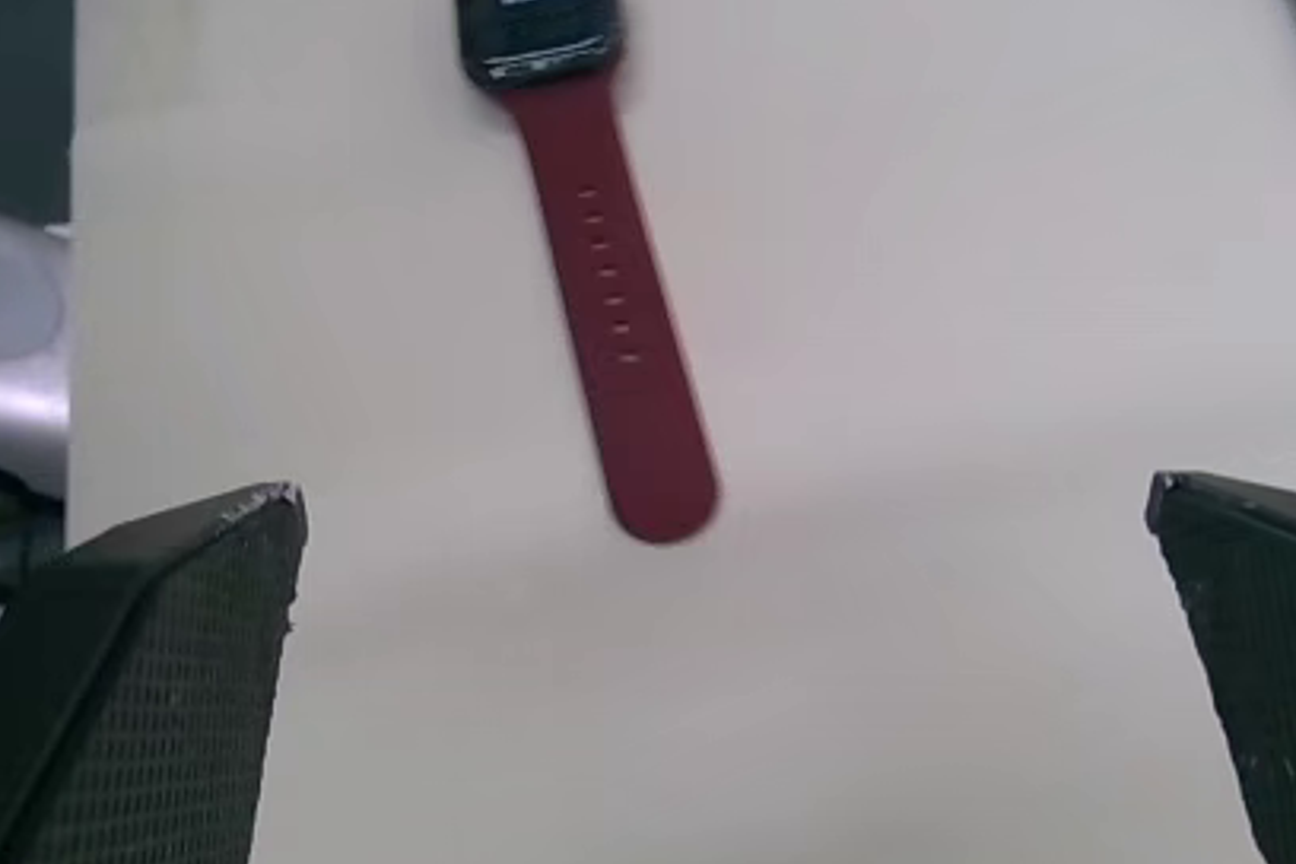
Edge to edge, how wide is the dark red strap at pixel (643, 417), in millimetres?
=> 18 millimetres.
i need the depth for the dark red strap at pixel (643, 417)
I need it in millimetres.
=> 224 millimetres.
